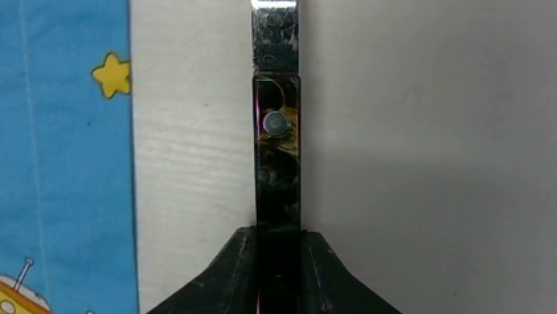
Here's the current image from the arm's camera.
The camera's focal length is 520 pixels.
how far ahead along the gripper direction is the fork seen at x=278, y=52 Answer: 1.0 inches
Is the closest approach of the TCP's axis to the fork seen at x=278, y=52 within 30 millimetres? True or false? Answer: False
